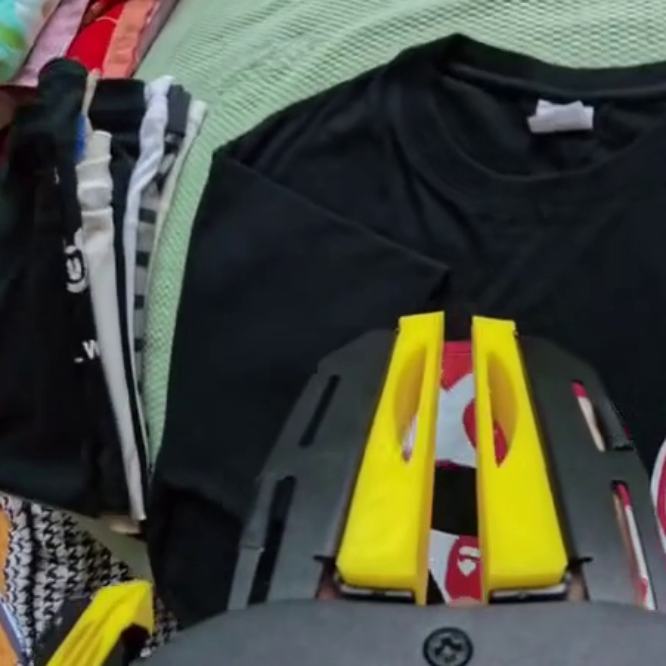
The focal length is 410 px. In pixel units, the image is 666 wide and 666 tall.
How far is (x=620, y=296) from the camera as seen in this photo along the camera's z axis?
0.18m

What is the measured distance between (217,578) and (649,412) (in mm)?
336

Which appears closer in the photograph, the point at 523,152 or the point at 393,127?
the point at 523,152

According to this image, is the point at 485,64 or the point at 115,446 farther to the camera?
the point at 115,446

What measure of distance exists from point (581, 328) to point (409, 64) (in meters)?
0.22

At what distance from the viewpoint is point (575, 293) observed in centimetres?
19.0

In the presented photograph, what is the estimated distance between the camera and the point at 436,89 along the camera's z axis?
0.26 metres

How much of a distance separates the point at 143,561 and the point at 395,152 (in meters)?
0.46

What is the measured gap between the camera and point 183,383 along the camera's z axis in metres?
0.33

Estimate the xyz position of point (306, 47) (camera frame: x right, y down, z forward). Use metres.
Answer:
(-0.042, -0.268, 0.350)

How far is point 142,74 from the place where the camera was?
592 millimetres

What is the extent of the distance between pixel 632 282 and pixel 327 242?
0.19m

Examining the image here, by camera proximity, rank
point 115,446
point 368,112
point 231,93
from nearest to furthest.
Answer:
point 368,112 < point 115,446 < point 231,93

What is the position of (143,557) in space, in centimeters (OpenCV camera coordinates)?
(-21.5, 22.8, 39.3)

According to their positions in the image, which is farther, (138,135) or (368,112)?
(138,135)

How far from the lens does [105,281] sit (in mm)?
330

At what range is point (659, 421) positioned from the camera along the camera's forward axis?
15.7cm

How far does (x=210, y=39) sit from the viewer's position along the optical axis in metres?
0.49

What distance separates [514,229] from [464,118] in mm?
90

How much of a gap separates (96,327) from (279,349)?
16.6 centimetres

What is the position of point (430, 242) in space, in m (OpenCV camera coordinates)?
(0.057, -0.055, 0.241)

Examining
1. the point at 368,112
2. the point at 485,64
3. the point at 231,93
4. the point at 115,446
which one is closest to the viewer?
the point at 485,64

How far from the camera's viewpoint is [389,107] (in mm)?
270
